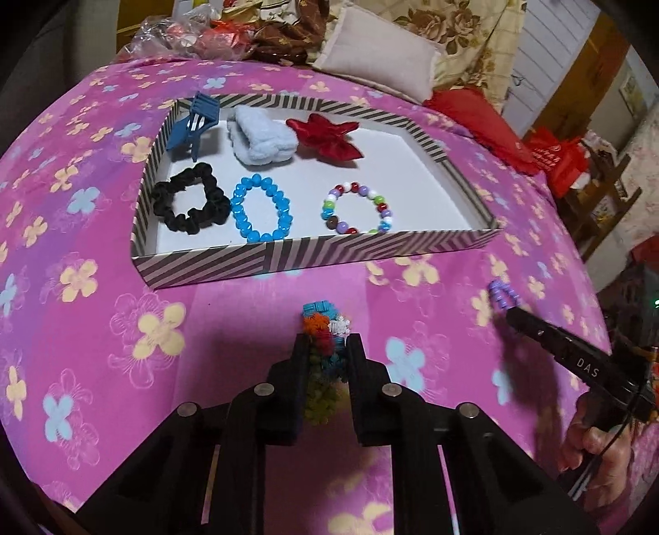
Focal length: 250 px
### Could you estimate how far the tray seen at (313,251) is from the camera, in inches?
6.1 in from the camera.

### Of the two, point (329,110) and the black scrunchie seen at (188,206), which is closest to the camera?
It's the black scrunchie seen at (188,206).

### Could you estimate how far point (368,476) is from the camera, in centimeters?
I'd say 11.5 cm.

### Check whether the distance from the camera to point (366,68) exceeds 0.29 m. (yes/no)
yes

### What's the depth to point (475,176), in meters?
Looks like 0.377 m.

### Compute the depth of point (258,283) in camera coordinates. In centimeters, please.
Roughly 15.9 cm.

